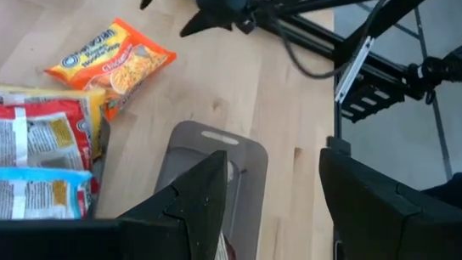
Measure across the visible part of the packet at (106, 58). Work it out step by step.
Actual size ≈ 10.3 cm
Edge pixels: (90, 41), (136, 89)
Size in the image = √((136 - 90)² + (89 - 41)²) = 66 px
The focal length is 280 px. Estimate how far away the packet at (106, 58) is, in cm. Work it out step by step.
Distance from the camera = focal length × actual size / size in the image = 280 × 10.3 / 66 = 43.7 cm
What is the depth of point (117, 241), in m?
0.035
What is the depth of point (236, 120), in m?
0.494
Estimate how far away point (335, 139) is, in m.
0.561
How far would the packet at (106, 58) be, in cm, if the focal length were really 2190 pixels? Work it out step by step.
Distance from the camera = focal length × actual size / size in the image = 2190 × 10.3 / 66 = 341.8 cm
